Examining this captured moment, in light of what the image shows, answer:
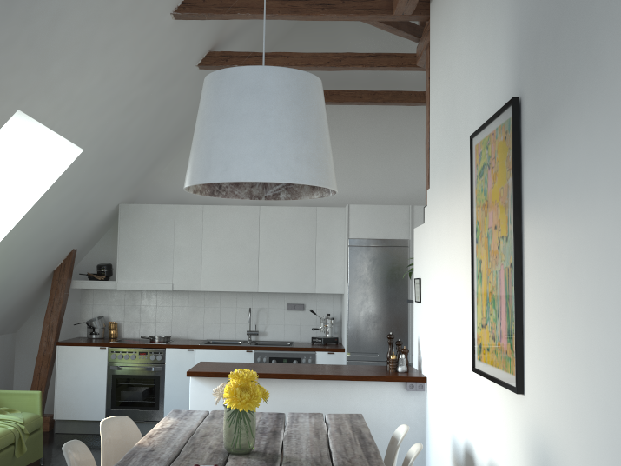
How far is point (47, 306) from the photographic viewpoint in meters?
7.87

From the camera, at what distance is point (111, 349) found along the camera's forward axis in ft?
25.3

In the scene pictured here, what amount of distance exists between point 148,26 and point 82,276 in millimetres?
3918

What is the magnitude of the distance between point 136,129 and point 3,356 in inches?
122

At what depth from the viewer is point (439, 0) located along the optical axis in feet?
16.8

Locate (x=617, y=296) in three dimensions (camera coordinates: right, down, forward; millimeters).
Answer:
(848, 176, 2172)

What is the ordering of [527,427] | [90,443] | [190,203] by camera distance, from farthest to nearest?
[190,203] → [90,443] → [527,427]

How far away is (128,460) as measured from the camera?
3241 millimetres

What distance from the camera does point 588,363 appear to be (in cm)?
239

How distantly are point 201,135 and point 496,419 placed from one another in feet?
5.94

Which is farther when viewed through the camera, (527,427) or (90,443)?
(90,443)

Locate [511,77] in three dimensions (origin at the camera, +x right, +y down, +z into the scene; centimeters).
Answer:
(85, -66, 329)

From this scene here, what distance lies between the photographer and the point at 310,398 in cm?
545

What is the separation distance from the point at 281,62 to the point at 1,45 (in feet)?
10.7

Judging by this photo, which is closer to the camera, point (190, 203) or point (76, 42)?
point (76, 42)

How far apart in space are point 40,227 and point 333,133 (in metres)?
3.48

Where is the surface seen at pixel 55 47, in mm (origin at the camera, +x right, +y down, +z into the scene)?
(-1520, -1104, 4503)

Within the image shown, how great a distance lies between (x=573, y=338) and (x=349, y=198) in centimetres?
614

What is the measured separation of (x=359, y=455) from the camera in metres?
3.48

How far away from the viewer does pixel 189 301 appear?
27.9 feet

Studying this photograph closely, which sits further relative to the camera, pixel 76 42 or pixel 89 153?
pixel 89 153

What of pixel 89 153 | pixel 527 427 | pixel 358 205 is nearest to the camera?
pixel 527 427

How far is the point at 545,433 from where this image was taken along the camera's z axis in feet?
9.19
